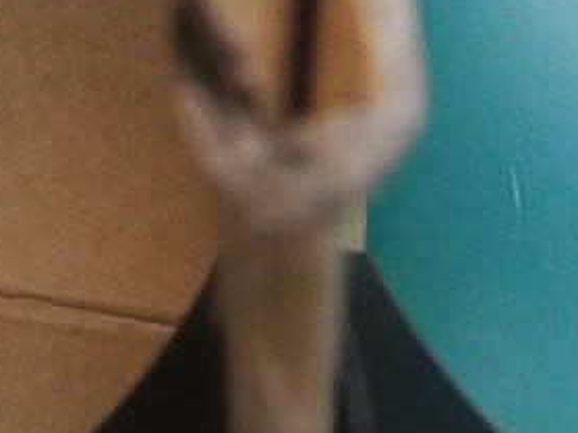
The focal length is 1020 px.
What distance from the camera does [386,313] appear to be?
10.5 cm

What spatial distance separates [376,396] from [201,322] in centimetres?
2.0

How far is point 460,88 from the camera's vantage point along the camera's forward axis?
0.22 m

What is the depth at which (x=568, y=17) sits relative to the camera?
0.22 metres

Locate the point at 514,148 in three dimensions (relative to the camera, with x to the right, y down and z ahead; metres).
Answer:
(0.049, -0.015, 0.223)

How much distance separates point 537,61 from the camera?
0.22m

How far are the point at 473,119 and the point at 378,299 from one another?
125 mm

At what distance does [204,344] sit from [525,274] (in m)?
0.14

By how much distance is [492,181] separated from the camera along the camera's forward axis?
0.23m

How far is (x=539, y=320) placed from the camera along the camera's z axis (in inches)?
8.96

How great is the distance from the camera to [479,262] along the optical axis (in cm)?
22.9

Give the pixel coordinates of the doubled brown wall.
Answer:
(284, 398)

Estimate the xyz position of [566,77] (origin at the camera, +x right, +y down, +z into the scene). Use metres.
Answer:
(0.060, -0.030, 0.219)

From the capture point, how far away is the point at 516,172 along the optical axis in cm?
22.4
